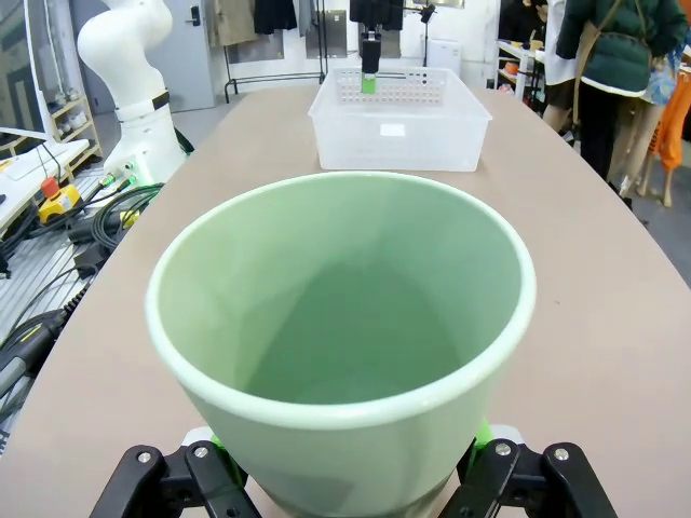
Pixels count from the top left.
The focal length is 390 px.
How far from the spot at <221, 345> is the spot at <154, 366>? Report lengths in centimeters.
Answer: ~17.0 centimeters.
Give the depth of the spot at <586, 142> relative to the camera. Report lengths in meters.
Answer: ~1.493 meters.
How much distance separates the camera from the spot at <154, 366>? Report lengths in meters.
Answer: ~0.253 meters.
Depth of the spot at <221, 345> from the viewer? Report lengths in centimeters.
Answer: ~12.0 centimeters.
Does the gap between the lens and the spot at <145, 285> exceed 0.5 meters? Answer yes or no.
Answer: No.
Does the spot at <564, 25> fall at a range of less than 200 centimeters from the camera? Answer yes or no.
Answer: Yes.
